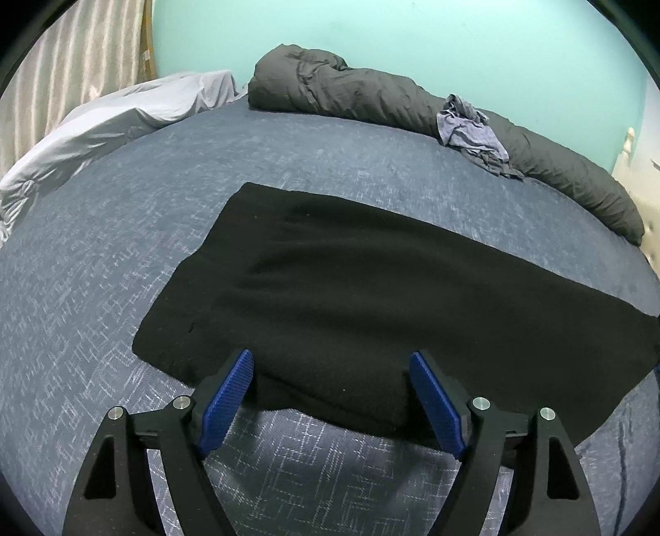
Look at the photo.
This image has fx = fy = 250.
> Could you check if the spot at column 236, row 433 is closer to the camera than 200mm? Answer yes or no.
yes
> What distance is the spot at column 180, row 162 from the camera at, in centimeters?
It's roughly 35.5cm from the lens.
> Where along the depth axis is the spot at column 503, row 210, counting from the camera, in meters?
It's 0.379m away.
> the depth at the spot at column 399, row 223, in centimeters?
That's 21.7cm.
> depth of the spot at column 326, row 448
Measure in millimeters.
Estimated at 124mm.
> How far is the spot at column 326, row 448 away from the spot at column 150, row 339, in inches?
About 5.3in.
